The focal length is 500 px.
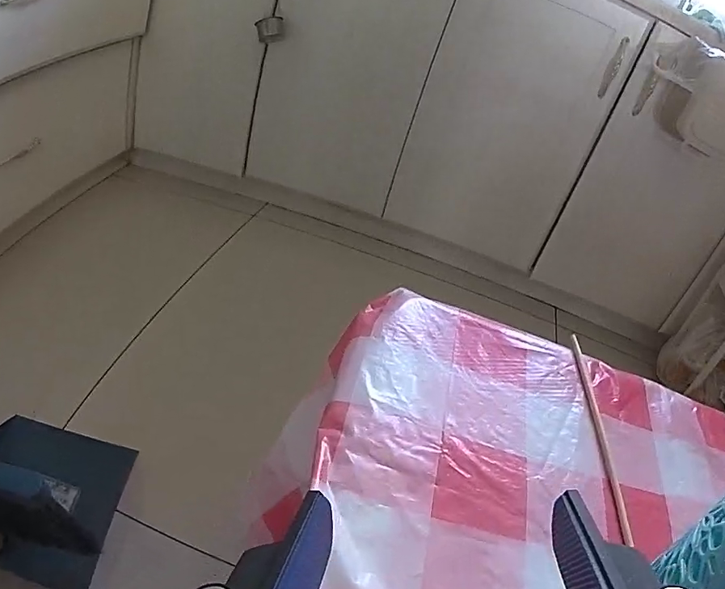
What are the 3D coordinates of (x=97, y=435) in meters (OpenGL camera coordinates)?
(-0.414, -0.195, -0.665)

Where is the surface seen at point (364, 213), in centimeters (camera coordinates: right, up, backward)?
(0.3, 19.2, -117.6)

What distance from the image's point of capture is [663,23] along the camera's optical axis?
0.72m

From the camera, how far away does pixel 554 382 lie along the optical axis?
1.066 feet

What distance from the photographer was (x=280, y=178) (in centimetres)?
118.4

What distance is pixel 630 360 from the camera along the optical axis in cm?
107.6

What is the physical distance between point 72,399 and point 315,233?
2.215 feet

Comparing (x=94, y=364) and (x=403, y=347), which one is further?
(x=94, y=364)

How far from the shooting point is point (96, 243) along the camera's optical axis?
100.6 cm

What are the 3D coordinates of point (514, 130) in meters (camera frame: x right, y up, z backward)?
(0.297, 0.345, -0.951)

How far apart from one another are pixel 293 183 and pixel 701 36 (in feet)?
3.13

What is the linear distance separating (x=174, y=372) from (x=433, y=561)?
678 millimetres

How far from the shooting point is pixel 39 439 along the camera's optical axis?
62.2 cm

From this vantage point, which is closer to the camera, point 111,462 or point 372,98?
point 111,462

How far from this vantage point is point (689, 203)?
0.88 meters

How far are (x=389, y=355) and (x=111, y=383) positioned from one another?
24.57 inches

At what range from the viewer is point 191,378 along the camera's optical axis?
787 millimetres

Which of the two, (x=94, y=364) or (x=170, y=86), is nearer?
(x=94, y=364)

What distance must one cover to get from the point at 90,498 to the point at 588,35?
1.13 m

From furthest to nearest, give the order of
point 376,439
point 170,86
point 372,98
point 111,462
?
point 170,86 → point 372,98 → point 111,462 → point 376,439

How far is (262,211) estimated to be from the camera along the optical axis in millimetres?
1220

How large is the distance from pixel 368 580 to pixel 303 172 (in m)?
1.06

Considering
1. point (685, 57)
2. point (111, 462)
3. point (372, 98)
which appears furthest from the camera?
point (372, 98)
